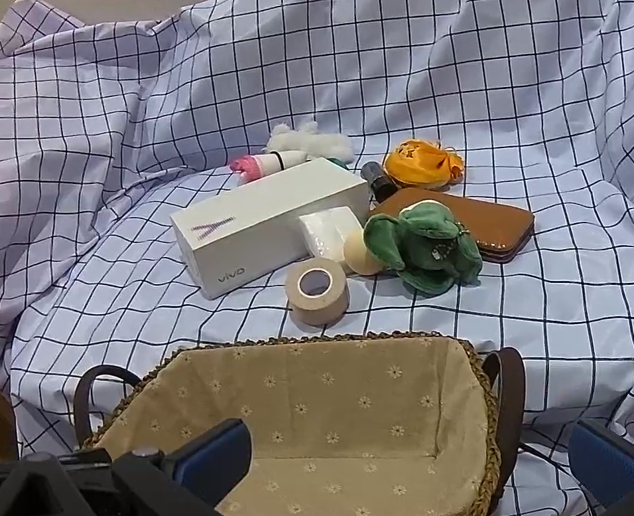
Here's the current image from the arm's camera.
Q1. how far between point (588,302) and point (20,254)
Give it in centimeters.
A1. 59.5 cm

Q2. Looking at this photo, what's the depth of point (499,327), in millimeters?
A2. 335 mm

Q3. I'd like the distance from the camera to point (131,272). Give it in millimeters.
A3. 498 mm

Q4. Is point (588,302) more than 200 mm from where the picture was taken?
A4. Yep

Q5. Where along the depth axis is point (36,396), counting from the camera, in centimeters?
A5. 39.6 cm

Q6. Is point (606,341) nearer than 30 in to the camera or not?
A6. Yep

